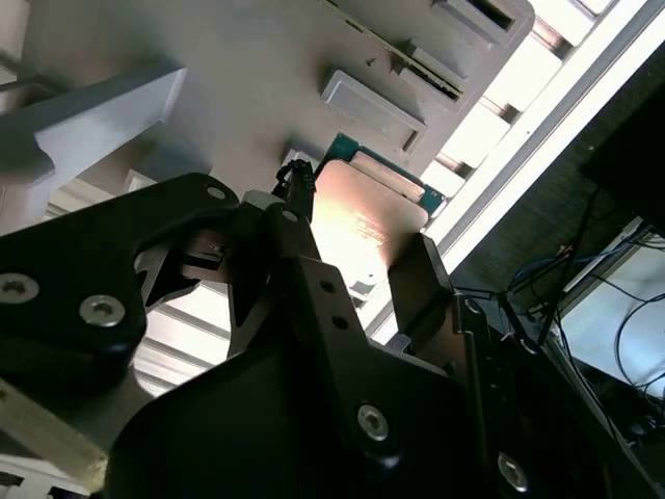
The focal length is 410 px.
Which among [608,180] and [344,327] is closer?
[344,327]

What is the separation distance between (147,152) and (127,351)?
20.2 centimetres

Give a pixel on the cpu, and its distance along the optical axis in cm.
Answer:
(367, 224), 15.1 cm

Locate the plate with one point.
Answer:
(238, 83)

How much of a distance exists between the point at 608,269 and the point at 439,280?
4.070 feet

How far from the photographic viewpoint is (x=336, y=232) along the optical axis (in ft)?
0.50

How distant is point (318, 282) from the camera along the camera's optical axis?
8.9 centimetres

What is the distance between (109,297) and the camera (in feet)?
0.23

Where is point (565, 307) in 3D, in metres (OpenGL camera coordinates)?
(0.695, -0.181, -1.211)

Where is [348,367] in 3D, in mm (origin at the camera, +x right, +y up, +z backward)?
(3, -21, -72)

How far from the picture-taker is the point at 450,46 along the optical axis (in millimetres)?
207

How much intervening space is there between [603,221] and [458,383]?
52.80 inches

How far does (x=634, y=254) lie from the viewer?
3.596 feet

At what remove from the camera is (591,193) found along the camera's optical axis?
1.15m

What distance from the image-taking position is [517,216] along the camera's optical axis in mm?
1200

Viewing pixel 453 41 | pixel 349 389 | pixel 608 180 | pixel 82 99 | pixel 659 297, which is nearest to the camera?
pixel 349 389

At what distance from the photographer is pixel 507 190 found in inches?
10.07

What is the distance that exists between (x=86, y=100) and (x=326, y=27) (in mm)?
119

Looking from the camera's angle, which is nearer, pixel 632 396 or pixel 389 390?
pixel 389 390
